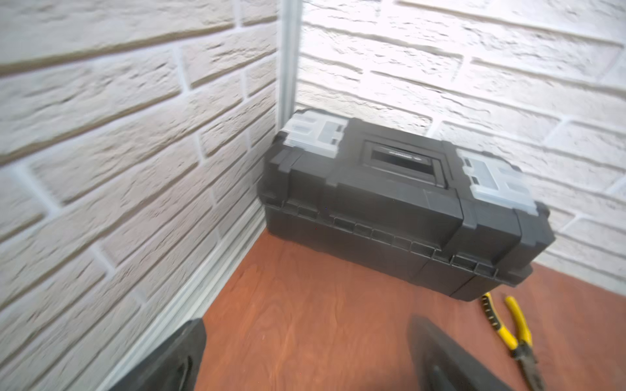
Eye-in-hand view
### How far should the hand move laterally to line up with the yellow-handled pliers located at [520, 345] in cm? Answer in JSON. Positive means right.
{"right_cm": 32.5}

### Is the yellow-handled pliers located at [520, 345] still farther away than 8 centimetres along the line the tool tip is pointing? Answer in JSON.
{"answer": true}

